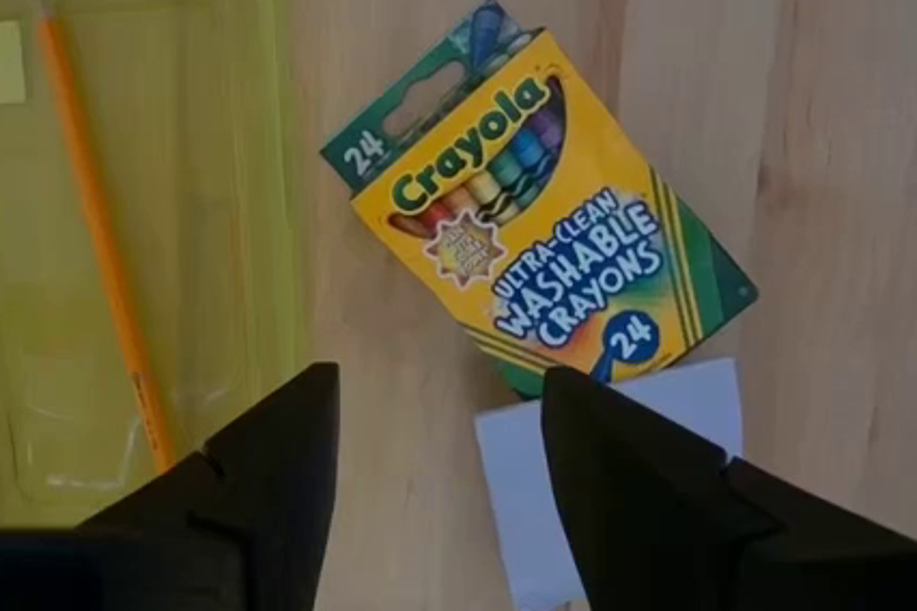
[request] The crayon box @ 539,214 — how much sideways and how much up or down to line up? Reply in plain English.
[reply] Move 3.2cm to the right and 0.7cm up.
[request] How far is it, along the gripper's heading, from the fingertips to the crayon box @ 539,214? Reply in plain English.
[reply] 9.6cm.
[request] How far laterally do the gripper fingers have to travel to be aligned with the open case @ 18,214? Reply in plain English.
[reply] Looks like 13.1cm to the left.
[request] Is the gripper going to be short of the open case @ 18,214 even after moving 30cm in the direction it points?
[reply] No.
